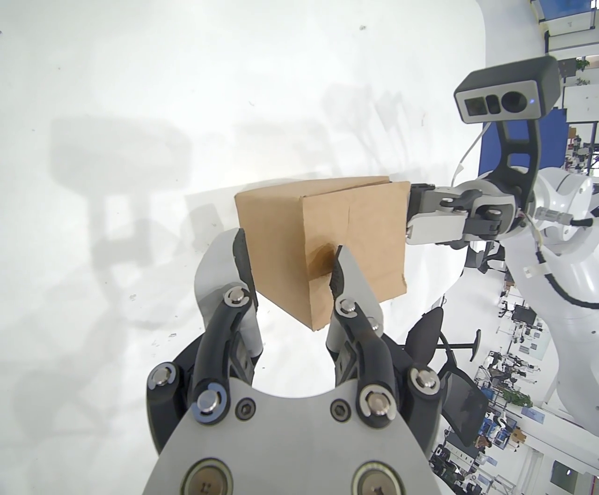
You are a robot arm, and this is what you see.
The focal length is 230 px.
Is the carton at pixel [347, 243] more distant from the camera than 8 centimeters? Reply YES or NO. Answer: YES
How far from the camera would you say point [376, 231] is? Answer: about 14.6 centimeters
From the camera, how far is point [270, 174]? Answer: about 18.6 centimeters
